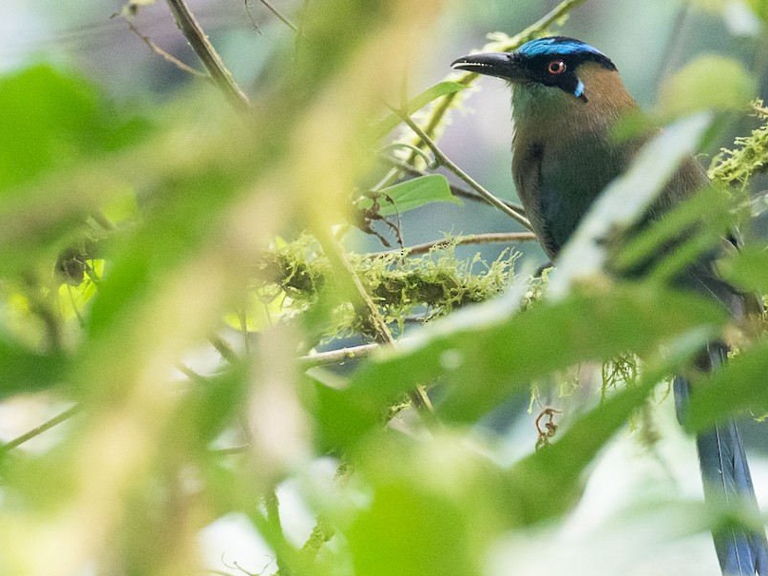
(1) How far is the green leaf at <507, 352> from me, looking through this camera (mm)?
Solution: around 730 mm
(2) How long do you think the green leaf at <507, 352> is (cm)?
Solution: around 20.0 cm
